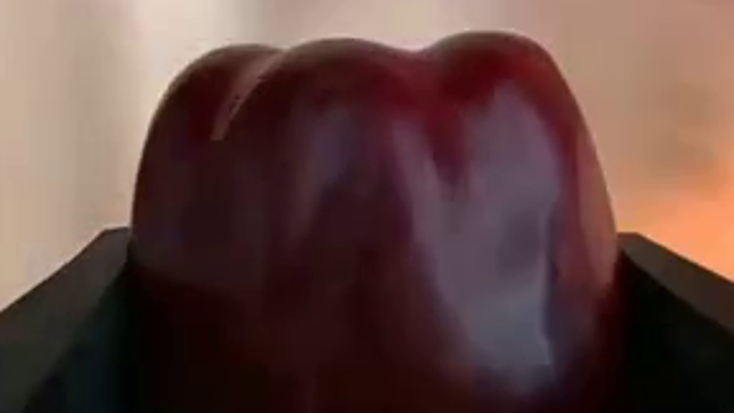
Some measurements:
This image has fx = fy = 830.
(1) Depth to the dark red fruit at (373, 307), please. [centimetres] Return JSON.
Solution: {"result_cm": 7.1}
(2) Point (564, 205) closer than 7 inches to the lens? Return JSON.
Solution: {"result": true}
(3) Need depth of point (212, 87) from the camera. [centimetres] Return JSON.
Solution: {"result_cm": 8.1}
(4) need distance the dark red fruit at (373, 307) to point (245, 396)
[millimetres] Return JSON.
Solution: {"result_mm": 14}
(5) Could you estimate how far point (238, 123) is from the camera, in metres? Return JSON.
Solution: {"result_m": 0.075}
